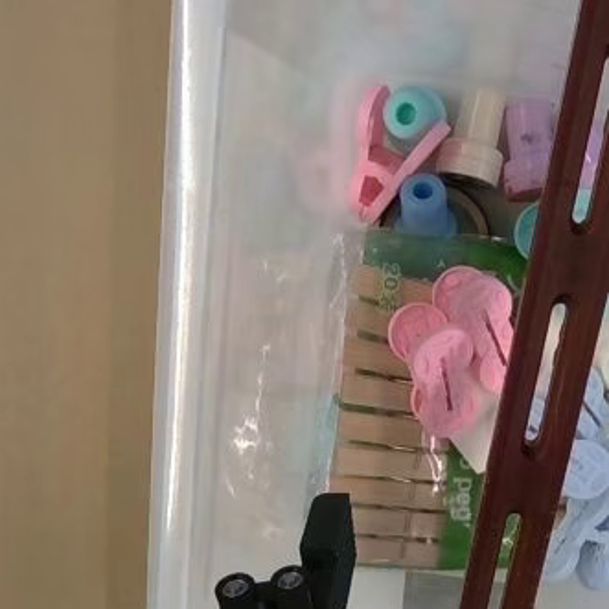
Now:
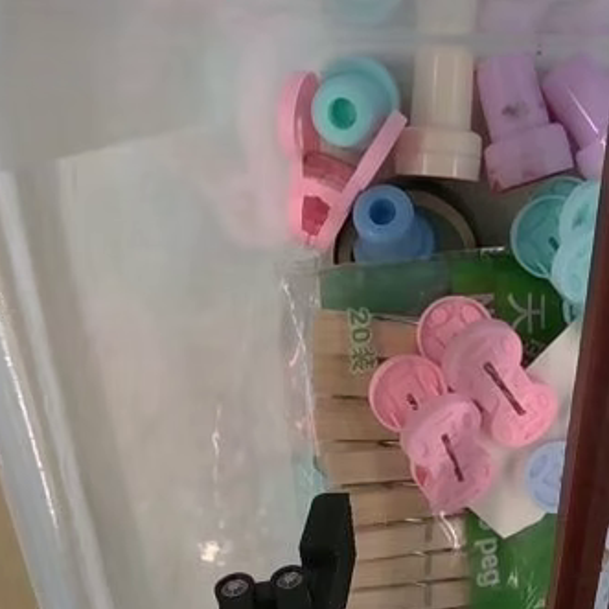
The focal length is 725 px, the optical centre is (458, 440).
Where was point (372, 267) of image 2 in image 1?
[408, 235]
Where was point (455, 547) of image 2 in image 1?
[436, 480]
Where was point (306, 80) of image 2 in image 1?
[382, 89]
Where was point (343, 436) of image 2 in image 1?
[362, 366]
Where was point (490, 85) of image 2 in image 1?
[515, 119]
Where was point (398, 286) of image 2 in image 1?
[425, 250]
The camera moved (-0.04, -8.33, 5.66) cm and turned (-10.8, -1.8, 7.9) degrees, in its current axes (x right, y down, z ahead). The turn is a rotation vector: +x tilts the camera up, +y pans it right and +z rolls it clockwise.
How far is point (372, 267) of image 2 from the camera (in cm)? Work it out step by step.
Match in image 1: (408, 235)
Lens distortion: small
Without the rotation = (408, 235) rotated by (10.8, 1.8, -7.9) degrees = (388, 86)
Parallax in y = 86 - 267 = -181 px
Pixels from centre = 86 - 440 = -354 px
Depth = (focal length × move down - pixels from centre × move ahead) / parallax = (725 × (-8.33) - (-354) × 5.66) / (-181) = (-6039.25 - (-2003.64)) / (-181) = -4035.61 / (-181) = 22.3 cm
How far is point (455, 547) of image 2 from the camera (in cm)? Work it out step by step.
Match in image 1: (436, 480)
Lens distortion: small
Without the rotation = (436, 480) rotated by (10.8, 1.8, -7.9) degrees = (455, 344)
Parallax in y = 344 - 547 = -203 px
Pixels from centre = 344 - 440 = -96 px
Depth = (focal length × move down - pixels from centre × move ahead) / parallax = (725 × (-8.33) - (-96) × 5.66) / (-203) = (-6039.25 - (-543.36)) / (-203) = -5495.89 / (-203) = 27.1 cm
